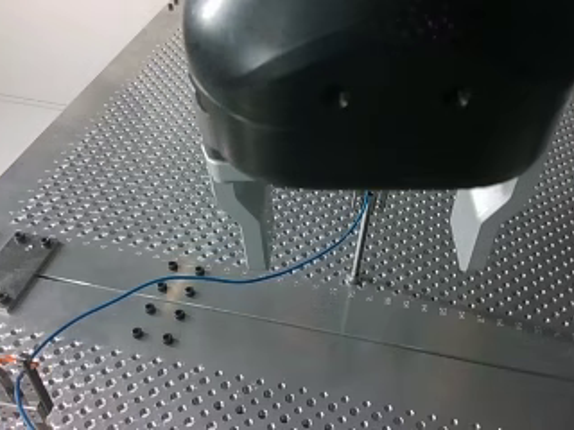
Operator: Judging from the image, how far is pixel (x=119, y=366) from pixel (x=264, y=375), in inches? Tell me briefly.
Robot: I get 5.3 inches.
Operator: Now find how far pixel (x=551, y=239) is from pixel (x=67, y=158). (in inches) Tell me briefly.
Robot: About 24.6 inches.
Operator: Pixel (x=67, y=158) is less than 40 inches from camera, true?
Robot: Yes.
